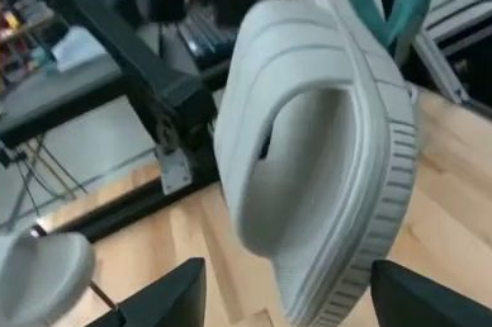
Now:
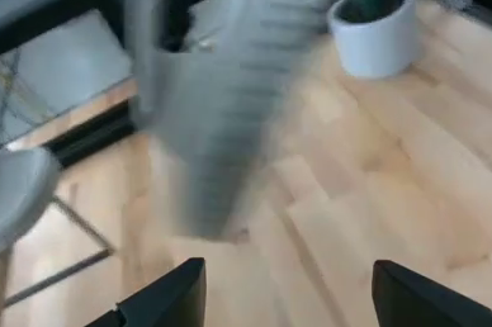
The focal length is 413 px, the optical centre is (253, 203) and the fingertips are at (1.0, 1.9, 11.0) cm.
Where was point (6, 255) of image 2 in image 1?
out of view
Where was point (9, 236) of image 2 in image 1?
[48, 319]
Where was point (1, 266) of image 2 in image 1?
out of view
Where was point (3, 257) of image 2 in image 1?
out of view
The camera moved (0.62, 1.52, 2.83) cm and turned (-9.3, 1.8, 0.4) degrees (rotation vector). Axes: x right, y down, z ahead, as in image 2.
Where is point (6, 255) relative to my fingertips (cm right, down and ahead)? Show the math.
Match in image 1: out of view, so can't triangulate
Depth ≈ 29.9 cm
Right of the camera ≈ -18.1 cm
Down from the camera ≈ 3.8 cm
Offset = (right, down, depth) - fingertips = (-18.1, 3.8, 29.9) - (1.0, 1.9, 11.0) = (-19.1, 1.9, 18.9) cm
If I closed now, would that point be between the fingertips? no
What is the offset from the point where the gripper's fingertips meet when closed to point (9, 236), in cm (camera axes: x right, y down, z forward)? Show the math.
Match in image 1: (48, 319)
Lens distortion: small
Without the rotation = (48, 319) rotated by (9.3, -1.8, -0.4) degrees = (39, 252)
Shift in x = 39 - 9 = 30 px
Pixels from centre = 39 - 253 = -214 px
Depth = (focal length × move right - pixels from centre × move ahead) / shift = (413 × 0.62 - (-214) × 2.83) / 30 = (256.06 - (-605.62)) / 30 = 861.68 / 30 = 28.7 cm
Right of the camera ≈ -17.2 cm
Down from the camera ≈ 2.3 cm
Offset = (right, down, depth) - fingertips = (-17.2, 2.3, 28.7) - (1.0, 1.9, 11.0) = (-18.2, 0.4, 17.7) cm
If I closed now, would that point be between the fingertips? no
